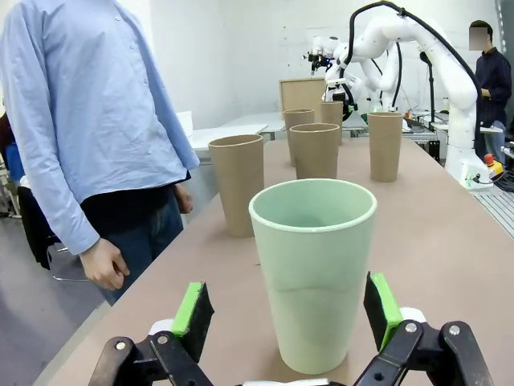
Input: teleop here, will the mint cup fit between the pads at 10 centimetres open?
Output: Yes
